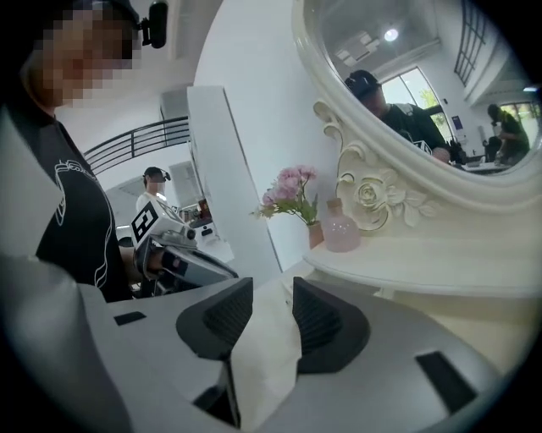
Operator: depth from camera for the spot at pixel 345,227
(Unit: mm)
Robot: 234 millimeters
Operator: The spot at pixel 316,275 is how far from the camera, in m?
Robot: 0.261 meters
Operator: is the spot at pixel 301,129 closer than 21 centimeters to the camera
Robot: no
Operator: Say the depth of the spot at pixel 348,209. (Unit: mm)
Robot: 266 millimeters
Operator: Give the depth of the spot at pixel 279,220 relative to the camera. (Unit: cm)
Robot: 66.0 centimeters
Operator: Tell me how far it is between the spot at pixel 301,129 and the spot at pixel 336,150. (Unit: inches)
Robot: 5.6 inches
